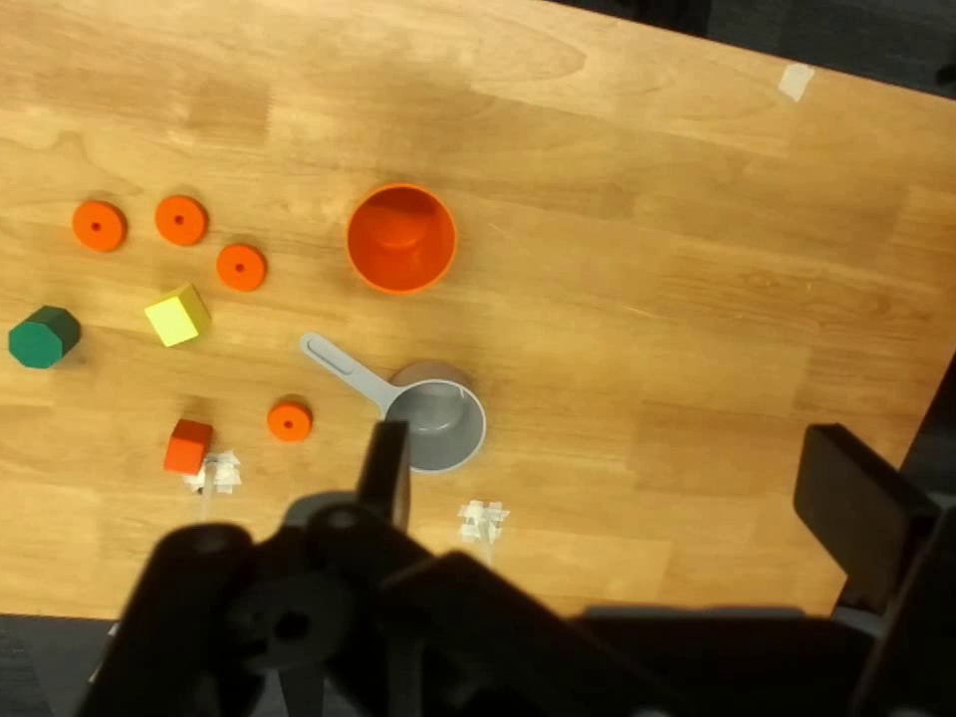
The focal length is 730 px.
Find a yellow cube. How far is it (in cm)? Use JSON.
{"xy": [177, 315], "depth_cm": 55.7}
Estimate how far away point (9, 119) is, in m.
0.518
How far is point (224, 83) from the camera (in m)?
0.527
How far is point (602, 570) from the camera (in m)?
0.746
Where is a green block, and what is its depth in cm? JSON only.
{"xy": [45, 335], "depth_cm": 54.1}
